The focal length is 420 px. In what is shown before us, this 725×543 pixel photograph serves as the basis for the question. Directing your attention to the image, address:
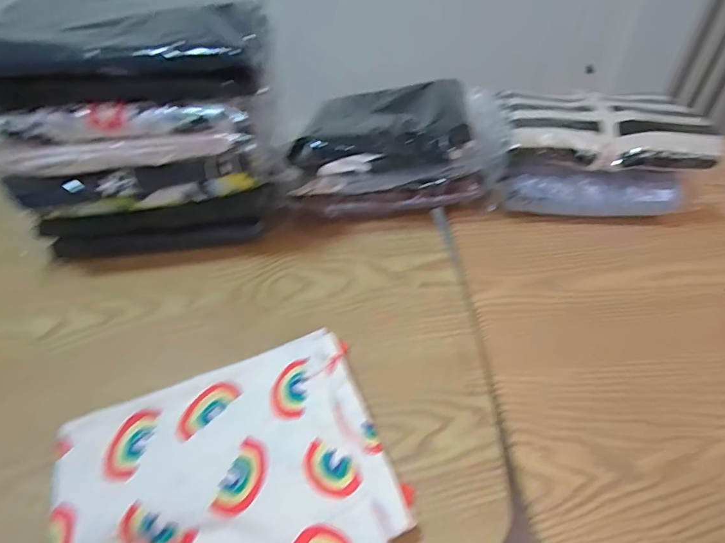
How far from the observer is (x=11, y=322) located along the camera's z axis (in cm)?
46.7

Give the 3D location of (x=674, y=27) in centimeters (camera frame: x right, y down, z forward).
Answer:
(141.4, -110.7, 175.8)

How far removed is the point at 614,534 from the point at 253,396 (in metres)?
0.303

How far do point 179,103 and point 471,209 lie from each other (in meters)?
0.355

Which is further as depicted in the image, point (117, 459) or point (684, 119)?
point (684, 119)

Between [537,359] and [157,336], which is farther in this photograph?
[157,336]

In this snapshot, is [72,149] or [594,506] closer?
[594,506]

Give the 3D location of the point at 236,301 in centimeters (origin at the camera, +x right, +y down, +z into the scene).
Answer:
(-13.2, 3.3, 47.0)

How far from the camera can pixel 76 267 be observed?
0.519m

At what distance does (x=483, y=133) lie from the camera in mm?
474

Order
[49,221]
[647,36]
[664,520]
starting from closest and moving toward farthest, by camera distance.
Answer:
[664,520], [49,221], [647,36]

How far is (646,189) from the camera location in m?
0.486

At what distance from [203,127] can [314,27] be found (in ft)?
2.764

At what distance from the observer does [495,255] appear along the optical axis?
49.4cm

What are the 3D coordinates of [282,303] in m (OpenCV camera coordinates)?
(-0.084, 0.035, 0.465)

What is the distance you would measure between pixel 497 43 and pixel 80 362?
1.358 m

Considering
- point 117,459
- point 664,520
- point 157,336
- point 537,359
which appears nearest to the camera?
point 664,520

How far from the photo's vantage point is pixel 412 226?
545 millimetres

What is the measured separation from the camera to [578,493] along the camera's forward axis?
306 millimetres

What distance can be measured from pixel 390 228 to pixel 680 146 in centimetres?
35.4

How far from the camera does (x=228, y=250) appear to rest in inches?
20.49

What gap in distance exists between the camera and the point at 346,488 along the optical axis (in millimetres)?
318

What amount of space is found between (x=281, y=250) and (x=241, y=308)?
88mm
